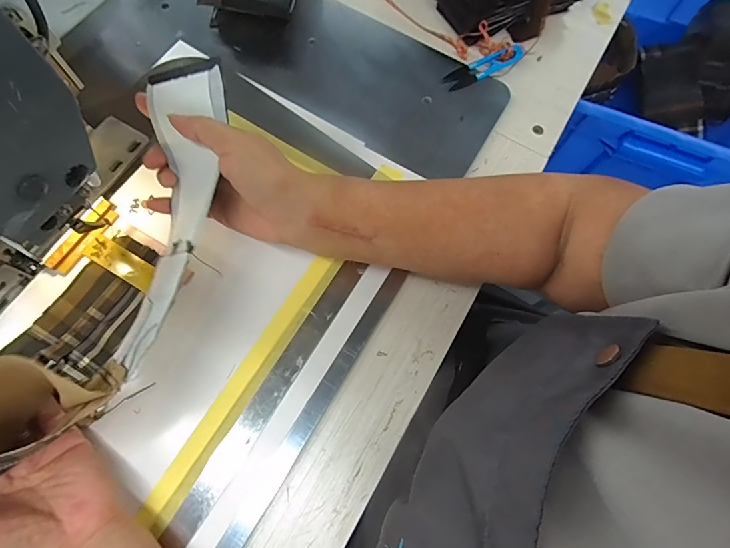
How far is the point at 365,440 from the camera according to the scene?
0.33 metres

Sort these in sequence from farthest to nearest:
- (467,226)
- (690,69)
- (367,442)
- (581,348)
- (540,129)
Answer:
1. (690,69)
2. (540,129)
3. (367,442)
4. (467,226)
5. (581,348)

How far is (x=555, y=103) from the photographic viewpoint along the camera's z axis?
1.498 feet

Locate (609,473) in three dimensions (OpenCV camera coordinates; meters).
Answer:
(0.103, 0.084, 0.171)

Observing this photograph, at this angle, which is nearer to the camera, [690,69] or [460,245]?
[460,245]

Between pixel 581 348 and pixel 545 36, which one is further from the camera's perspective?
pixel 545 36

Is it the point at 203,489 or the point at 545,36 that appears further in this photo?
the point at 545,36

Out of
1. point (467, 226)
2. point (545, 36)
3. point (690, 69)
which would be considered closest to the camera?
point (467, 226)

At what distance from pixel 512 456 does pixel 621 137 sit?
0.48m

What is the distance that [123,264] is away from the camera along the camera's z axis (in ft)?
1.16

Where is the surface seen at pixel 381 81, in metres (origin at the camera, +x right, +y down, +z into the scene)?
(0.019, -0.216, 0.453)

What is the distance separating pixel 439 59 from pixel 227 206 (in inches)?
11.89

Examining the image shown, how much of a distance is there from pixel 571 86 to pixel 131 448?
56.6cm

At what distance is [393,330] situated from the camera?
36.0 centimetres

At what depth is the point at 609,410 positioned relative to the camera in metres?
0.19

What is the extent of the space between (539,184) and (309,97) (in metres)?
0.29

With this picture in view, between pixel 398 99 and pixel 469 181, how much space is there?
186mm

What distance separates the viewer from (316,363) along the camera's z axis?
342 mm

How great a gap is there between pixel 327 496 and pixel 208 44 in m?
0.47

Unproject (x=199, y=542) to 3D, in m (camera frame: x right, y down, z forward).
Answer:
(-0.121, 0.195, 0.294)

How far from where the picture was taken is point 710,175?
0.49 metres

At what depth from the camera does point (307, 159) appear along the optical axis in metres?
0.40

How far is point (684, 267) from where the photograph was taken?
217mm
